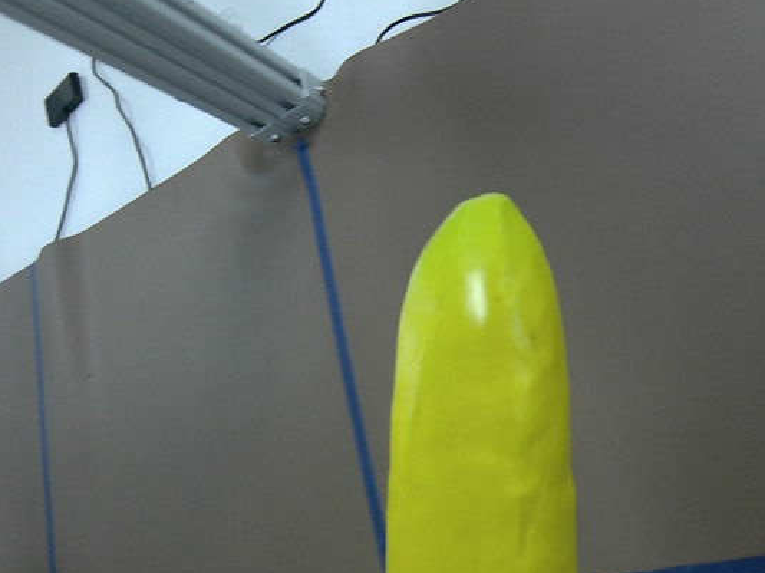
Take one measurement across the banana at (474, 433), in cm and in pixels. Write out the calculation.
Real size: about 3.7 cm
Opposite edges: (391, 436), (569, 431)
Size in pixels = sqrt((569 - 391)^2 + (436 - 431)^2) = 178 px
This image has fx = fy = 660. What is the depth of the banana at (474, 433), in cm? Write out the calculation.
Depth = focal length * real size / size in pixels = 660 * 3.7 / 178 = 13.7 cm
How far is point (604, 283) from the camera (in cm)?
39.5
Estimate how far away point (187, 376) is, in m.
0.573
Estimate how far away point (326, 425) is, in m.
0.490
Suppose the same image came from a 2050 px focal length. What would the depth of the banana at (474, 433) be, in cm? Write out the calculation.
Depth = focal length * real size / size in pixels = 2050 * 3.7 / 178 = 42.6 cm
